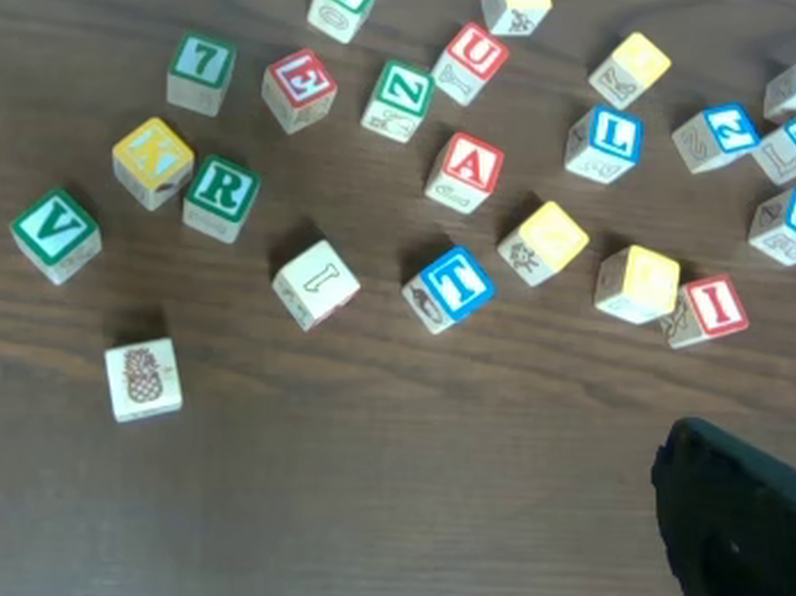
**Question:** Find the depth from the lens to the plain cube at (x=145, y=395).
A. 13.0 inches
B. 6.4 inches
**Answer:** A

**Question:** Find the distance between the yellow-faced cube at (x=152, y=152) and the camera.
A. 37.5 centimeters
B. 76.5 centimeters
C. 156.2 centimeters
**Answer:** A

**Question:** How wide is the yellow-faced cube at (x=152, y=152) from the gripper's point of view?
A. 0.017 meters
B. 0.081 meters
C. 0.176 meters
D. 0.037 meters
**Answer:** D

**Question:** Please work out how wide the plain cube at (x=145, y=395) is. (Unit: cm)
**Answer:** 3.0 centimeters

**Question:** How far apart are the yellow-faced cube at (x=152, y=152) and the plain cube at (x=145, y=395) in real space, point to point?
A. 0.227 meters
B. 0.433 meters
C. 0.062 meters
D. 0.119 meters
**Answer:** D

